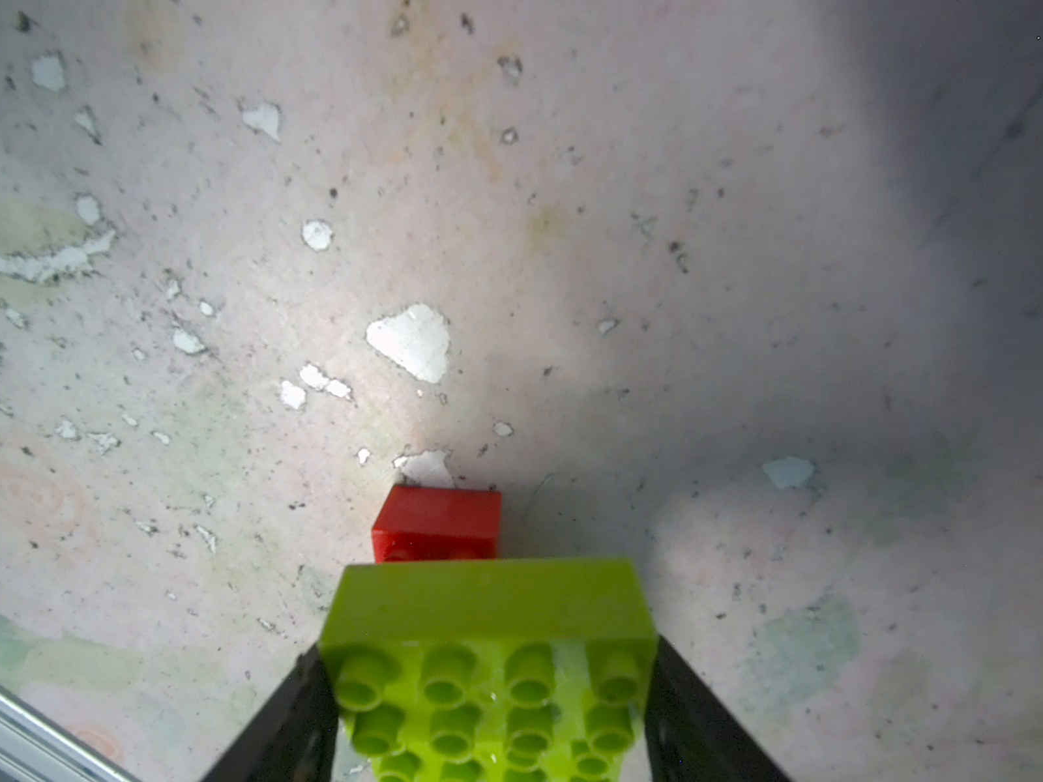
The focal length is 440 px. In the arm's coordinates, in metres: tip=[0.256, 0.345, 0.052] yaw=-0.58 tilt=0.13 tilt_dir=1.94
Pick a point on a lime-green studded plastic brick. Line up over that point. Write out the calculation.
Lime-green studded plastic brick: at (491, 661)
Going straight down, the gripper lands at: (479, 654)
Gap right in the picture ≈ 0.002 m
Gap up in the picture ≈ 0.011 m
Picture right, in the arm's axes = (cos(yaw), sin(yaw)) = (cos(-0.58), sin(-0.58)) = (0.836, -0.548)
Picture up, in the arm's axes = (-sin(yaw), cos(yaw)) = (0.548, 0.836)
Move = gap right × picture right + gap up × picture up = 0.002 × (0.836, -0.548) + 0.011 × (0.548, 0.836) = (0.008, 0.008) m
New position = tip + move = (0.256, 0.345) + (0.008, 0.008) = (0.264, 0.353) m
Length of the move = √(0.008² + 0.008²) = 0.011 m
Lined up before moving (within 0.02 m)? 0.011 < 0.02, so yes
